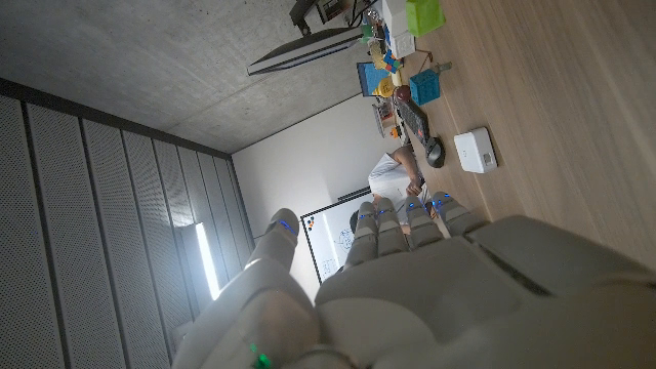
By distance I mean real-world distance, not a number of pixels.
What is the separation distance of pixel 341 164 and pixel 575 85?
2.036 metres

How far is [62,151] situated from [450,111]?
171.3 centimetres

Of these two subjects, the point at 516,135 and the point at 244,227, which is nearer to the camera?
the point at 516,135

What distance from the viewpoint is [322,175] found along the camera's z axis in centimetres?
224.6

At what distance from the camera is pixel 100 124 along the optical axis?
1340mm

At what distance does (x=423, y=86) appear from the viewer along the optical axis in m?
0.567

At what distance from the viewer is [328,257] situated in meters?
1.900

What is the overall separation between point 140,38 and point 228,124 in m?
0.899

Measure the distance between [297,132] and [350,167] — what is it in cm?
63.0

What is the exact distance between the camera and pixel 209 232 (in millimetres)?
1862

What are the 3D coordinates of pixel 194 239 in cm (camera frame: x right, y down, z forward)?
(-94.8, 28.0, 159.7)

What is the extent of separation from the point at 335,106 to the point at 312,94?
1.248ft

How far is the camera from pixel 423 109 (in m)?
0.748

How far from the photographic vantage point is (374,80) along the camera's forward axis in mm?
1407

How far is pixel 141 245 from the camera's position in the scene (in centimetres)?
134.1

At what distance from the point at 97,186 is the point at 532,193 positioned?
1.772 m

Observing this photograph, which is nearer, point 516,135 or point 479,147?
point 516,135

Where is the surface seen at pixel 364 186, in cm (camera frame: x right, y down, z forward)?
(33.9, -8.7, 217.6)

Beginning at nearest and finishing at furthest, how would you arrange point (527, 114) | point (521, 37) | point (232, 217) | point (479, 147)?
point (521, 37)
point (527, 114)
point (479, 147)
point (232, 217)

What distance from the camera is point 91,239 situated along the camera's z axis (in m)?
1.125

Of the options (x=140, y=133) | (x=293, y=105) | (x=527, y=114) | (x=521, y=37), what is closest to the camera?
(x=521, y=37)

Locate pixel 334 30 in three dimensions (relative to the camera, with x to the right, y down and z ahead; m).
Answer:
(0.018, -0.489, 0.730)

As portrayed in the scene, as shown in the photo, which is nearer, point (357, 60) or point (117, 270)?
point (117, 270)
